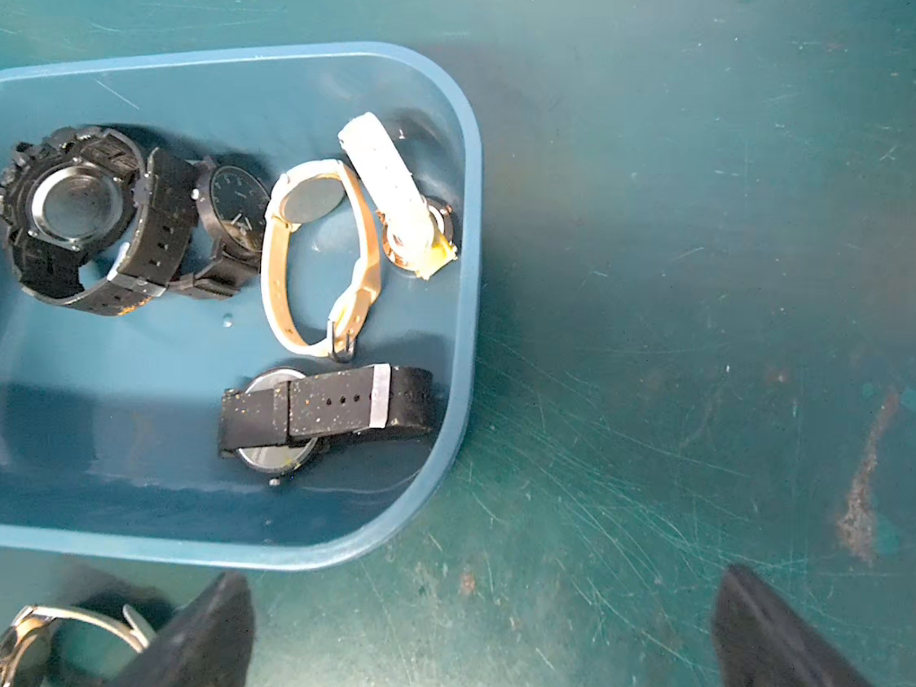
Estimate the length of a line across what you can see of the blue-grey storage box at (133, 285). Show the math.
Physical size ≈ 17.4 cm
Edge pixels: (115, 555), (149, 56)
Size in pixels = sqrt((149 - 115)^2 + (555 - 56)^2) = 500 px
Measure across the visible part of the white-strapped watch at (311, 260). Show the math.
Physical size ≈ 5.2 cm
Edge pixels: (262, 260), (380, 260)
Size in pixels = 380 - 262 = 118 px
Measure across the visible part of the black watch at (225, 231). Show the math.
Physical size ≈ 5.5 cm
Edge pixels: (211, 298), (240, 167)
Size in pixels = sqrt((240 - 211)^2 + (298 - 167)^2) = 134 px
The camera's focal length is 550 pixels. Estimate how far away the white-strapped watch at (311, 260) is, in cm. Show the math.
Depth = focal length * physical size / size in pixels = 550 * 5.2 / 118 = 24.2 cm
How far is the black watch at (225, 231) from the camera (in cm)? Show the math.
Depth = focal length * physical size / size in pixels = 550 * 5.5 / 134 = 22.6 cm
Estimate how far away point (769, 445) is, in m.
0.202
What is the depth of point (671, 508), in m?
0.200
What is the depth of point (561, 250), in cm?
23.7
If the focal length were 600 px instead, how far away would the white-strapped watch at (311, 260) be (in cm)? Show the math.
Depth = focal length * physical size / size in pixels = 600 * 5.2 / 118 = 26.4 cm
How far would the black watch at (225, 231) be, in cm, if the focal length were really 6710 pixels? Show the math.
Depth = focal length * physical size / size in pixels = 6710 * 5.5 / 134 = 275.4 cm
